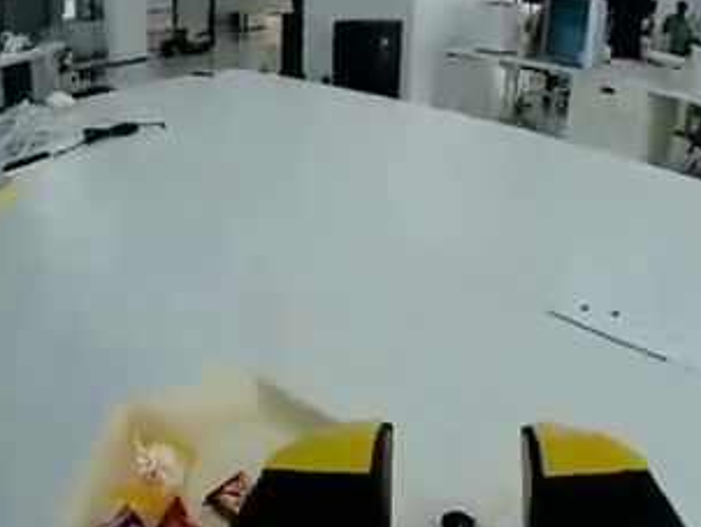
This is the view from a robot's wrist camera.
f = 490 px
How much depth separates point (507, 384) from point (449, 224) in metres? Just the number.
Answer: 0.256
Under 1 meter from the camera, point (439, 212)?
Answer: yes
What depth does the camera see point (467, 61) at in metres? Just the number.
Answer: 3.030
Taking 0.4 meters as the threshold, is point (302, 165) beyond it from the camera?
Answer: yes
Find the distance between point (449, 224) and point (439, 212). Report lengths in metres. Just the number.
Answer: 0.034
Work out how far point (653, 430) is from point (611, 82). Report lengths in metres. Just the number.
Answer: 2.117
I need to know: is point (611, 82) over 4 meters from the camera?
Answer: no
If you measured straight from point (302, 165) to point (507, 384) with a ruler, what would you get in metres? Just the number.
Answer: 0.563
